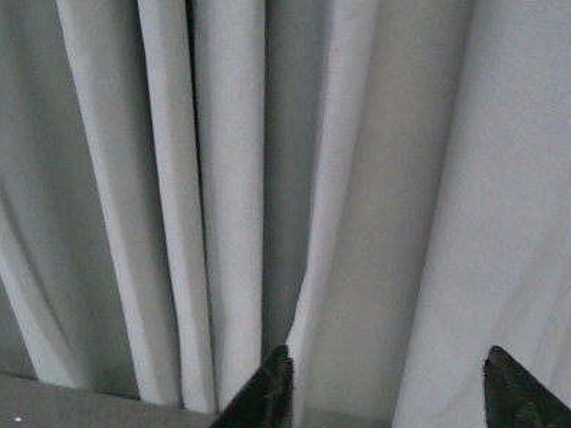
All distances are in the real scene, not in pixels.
straight-line distance the point at (138, 91) to the point at (452, 213): 196 mm
straight-line distance the point at (435, 408) to the point at (166, 96): 280 mm
straight-line distance the point at (144, 196) to the point at (289, 231): 96 mm
proximity winner the point at (289, 231) vs the point at (452, 213): the point at (452, 213)
camera depth of the point at (435, 408): 402 mm
the point at (138, 91) depth value: 345 mm
depth to the point at (248, 111): 318 mm
